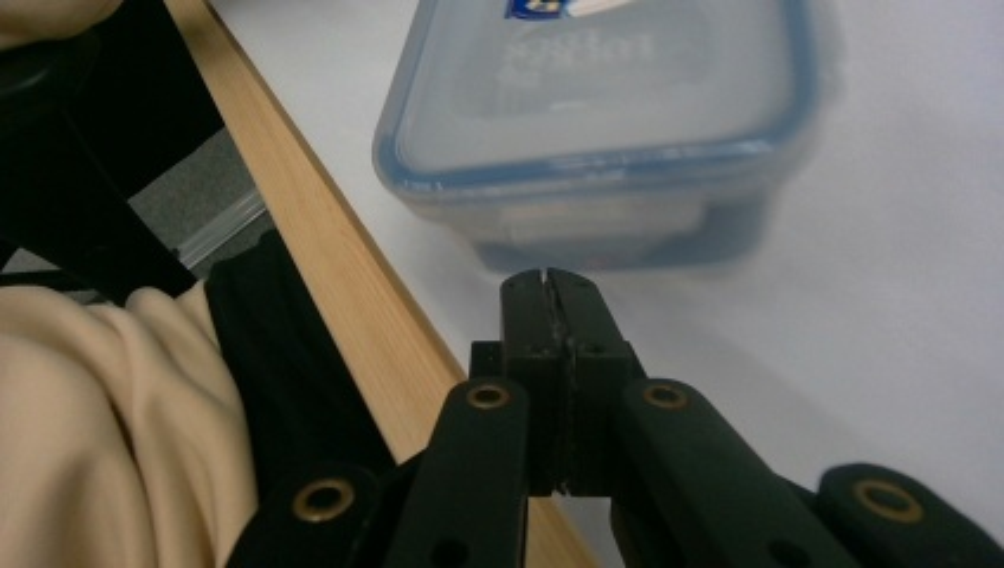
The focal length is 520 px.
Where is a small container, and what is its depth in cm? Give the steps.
Pixel: (595, 126)
Opposite edges: (377, 133), (803, 133)
Apparent span = 803 − 377 = 426 px
Physical span ≈ 8.8 cm
Distance = focal length × physical span / apparent span = 520 × 8.8 / 426 = 10.7 cm
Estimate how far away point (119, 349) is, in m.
0.273
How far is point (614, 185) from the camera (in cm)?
9.7
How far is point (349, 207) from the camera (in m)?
0.198
